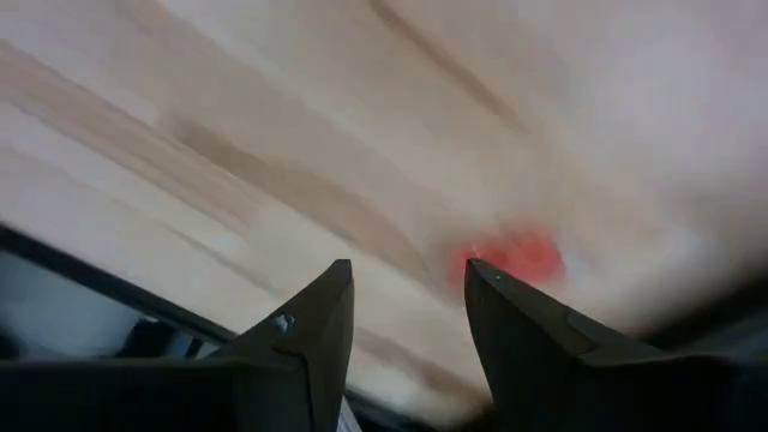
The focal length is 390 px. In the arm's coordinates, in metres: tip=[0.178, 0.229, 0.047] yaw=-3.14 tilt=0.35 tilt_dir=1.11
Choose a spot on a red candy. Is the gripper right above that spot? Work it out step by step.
Red candy: pixel (517, 257)
Spot straight below the gripper: (431, 174)
Gap right in the picture ≈ 0.040 m
Gap up in the picture ≈ -0.038 m
Picture right, in the arm's axes = (cos(yaw), sin(yaw)) = (cos(-3.14), sin(-3.14)) = (-1.000, -0.002)
Picture up, in the arm's axes = (-sin(yaw), cos(yaw)) = (0.002, -1.000)
Move = gap right × picture right + gap up × picture up = 0.040 × (-1.000, -0.002) + (-0.038) × (0.002, -1.000) = (-0.040, 0.038) m
Goal = tip + move = (0.178, 0.229) + (-0.040, 0.038) = (0.138, 0.267) m
Length of the move = √((-0.040)² + 0.038²) = 0.055 m
Lined up (within 0.02 m)? 0.055 ≥ 0.02, so no
